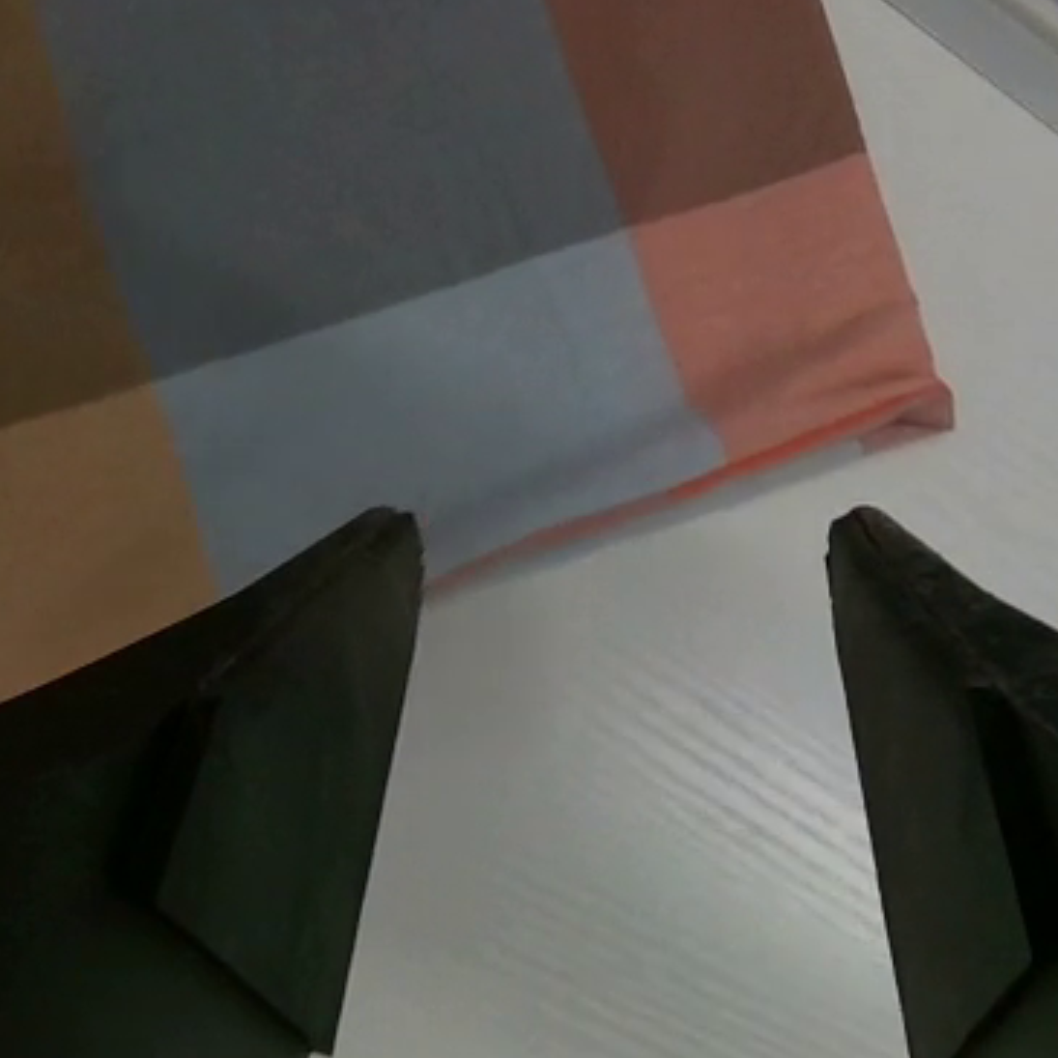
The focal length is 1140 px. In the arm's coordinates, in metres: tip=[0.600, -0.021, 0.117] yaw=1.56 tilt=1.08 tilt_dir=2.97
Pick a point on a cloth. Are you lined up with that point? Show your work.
Cloth: pixel (291, 111)
Where the gripper would land if lowered straight down: (521, 555)
Gap right in the picture ~ -0.049 m
Gap up in the picture ~ 0.090 m
Picture right, in the arm's axes = (cos(yaw), sin(yaw)) = (cos(1.56), sin(1.56)) = (0.011, 1.000)
Picture up, in the arm's axes = (-sin(yaw), cos(yaw)) = (-1.000, 0.011)
Move = gap right * picture right + gap up * picture up = -0.049 * (0.011, 1.000) + 0.090 * (-1.000, 0.011) = (-0.091, -0.048) m
Target = tip + move = (0.600, -0.021) + (-0.091, -0.048) = (0.509, -0.069) m
Length of the move = sqrt((-0.091)**2 + (-0.048)**2) = 0.103 m
Lined up (within 0.02 m)? 0.103 >= 0.02, so no
